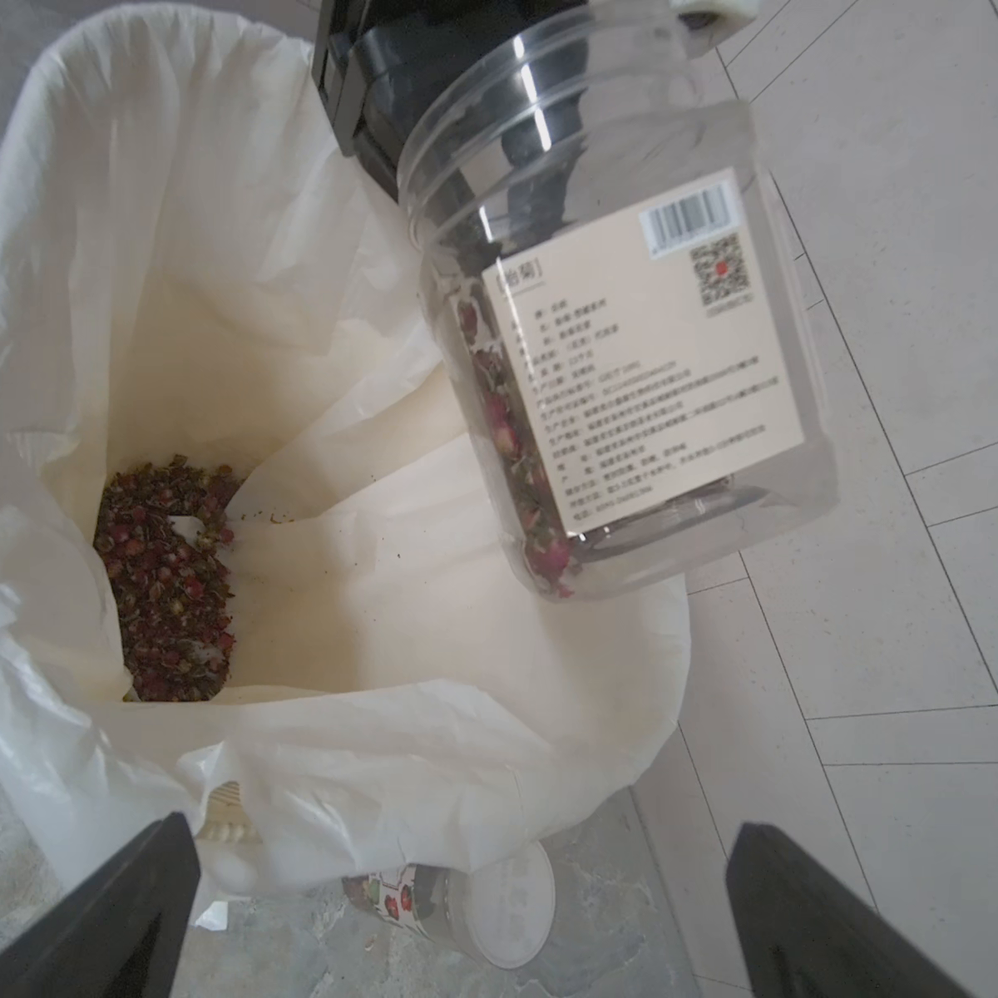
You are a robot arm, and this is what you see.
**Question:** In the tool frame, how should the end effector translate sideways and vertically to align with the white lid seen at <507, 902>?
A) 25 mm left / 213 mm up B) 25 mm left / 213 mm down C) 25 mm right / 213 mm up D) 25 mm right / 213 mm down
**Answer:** D

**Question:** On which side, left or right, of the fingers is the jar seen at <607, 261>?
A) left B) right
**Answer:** B

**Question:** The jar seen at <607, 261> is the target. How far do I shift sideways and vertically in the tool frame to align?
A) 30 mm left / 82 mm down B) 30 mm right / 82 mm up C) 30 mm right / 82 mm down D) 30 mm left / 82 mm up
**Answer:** B

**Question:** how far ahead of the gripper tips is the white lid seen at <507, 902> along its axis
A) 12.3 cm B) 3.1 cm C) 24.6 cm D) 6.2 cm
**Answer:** A

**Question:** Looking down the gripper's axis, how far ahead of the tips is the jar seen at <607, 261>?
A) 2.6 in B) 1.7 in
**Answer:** A

